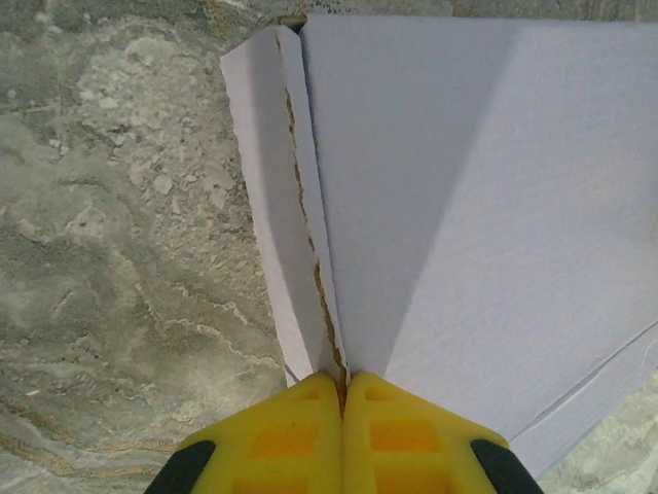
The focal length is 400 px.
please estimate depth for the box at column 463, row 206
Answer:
The camera is 106 mm from the box at column 463, row 206.
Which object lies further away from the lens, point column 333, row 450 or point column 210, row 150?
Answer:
Point column 210, row 150, by depth.
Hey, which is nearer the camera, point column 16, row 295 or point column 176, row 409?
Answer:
Point column 16, row 295 is nearer.
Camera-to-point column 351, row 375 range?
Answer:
97 mm or so.
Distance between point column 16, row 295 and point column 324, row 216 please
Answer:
Roughly 63 mm in a straight line.
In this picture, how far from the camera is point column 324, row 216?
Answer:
82 mm, roughly.
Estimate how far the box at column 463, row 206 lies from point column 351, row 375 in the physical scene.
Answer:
Just about 52 mm.
